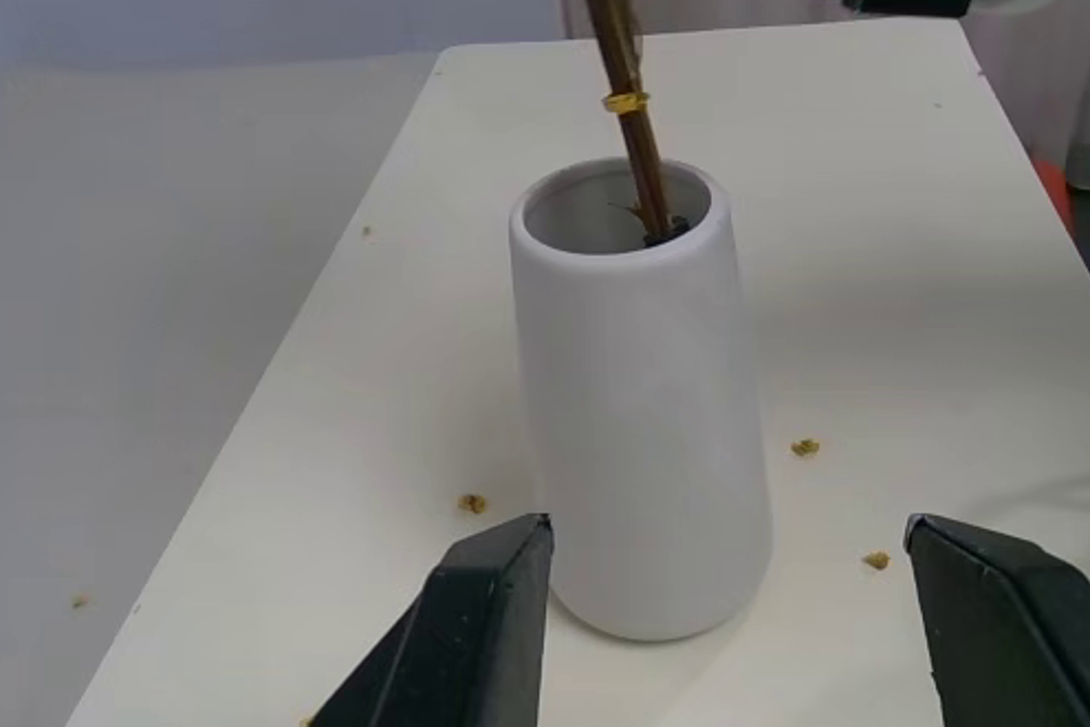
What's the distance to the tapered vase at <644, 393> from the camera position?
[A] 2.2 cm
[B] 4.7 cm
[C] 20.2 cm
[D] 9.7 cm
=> C
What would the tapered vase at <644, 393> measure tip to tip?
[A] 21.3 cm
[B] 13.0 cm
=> B
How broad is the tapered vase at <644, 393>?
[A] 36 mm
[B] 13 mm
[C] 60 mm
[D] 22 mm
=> C
